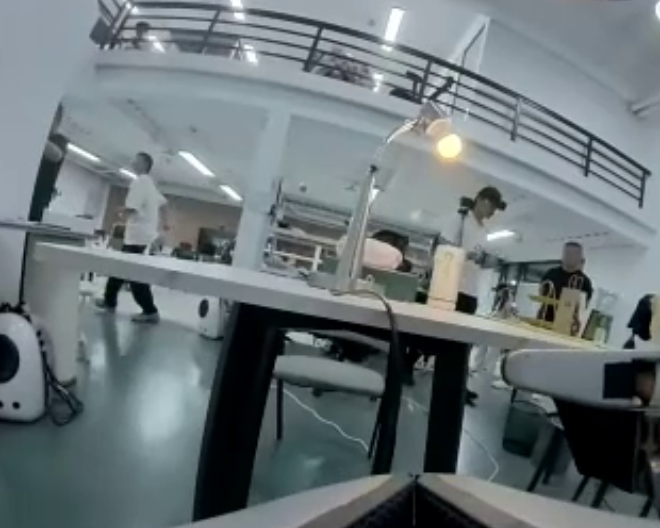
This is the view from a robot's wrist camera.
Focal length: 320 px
Operator: Depth-wise, the point at (169, 79) or the point at (433, 175): which comes first?
Robot: The point at (169, 79).
Operator: Depth-wise, the point at (407, 414) or the point at (520, 45): which comes first?
Robot: The point at (407, 414).
Operator: Taking depth into account, what's the distance between the point at (652, 220) and the point at (433, 175)?
Robot: 3.47 m.
